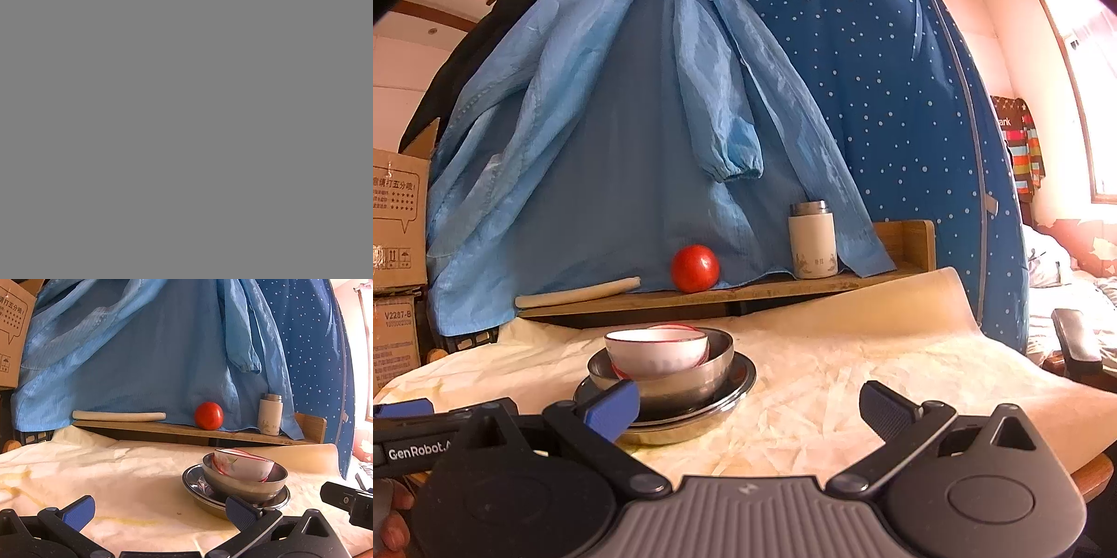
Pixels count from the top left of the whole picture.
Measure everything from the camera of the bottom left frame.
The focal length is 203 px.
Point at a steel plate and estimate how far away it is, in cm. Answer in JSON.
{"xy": [195, 497], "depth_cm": 24.3}
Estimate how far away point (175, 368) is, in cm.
50.4
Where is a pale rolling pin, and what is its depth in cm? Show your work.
Pixel: (118, 415)
Edge pixels: (72, 415), (165, 418)
Size in the image = √((165 − 72)² + (418 − 415)²) = 93 px
True size ≈ 23.9 cm
Depth = focal length × true size ÷ size in the image = 203 × 23.9 ÷ 93 = 52.2 cm
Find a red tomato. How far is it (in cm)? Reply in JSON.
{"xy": [209, 415], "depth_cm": 46.0}
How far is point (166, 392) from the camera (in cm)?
52.2
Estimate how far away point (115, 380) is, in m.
0.496
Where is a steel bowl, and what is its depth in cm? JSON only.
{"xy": [244, 486], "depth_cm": 22.5}
